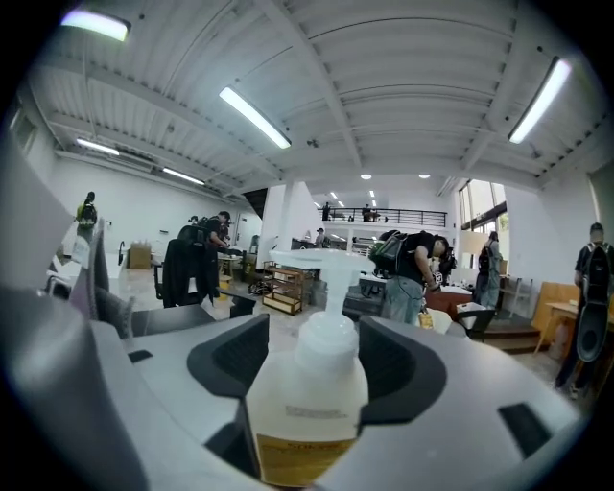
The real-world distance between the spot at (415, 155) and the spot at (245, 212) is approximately 5.6 metres.
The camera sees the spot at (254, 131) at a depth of 2.1 metres.
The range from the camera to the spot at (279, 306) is 2.4 metres.
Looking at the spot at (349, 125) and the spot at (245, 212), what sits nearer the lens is the spot at (349, 125).
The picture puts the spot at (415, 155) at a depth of 2.1 metres.
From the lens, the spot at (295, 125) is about 1.9 metres away.
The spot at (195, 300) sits 1.3 metres from the camera.
